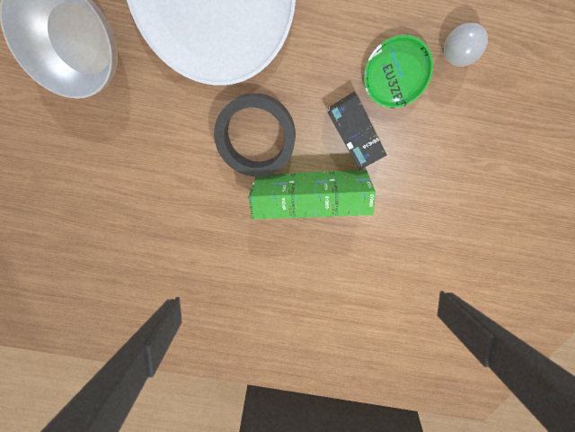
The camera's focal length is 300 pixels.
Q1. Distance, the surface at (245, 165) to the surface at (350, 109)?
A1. 14.8 cm

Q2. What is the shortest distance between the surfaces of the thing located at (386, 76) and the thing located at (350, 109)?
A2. 1.2 cm

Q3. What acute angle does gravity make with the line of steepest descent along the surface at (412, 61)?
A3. 90 degrees

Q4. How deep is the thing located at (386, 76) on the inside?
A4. 1.0 cm

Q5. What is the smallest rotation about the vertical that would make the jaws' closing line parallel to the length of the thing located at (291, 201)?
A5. 5 degrees

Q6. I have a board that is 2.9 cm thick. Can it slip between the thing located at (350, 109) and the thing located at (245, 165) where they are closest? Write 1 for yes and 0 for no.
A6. 1

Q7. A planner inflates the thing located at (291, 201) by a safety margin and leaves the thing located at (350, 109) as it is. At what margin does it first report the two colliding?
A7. 1.0 cm

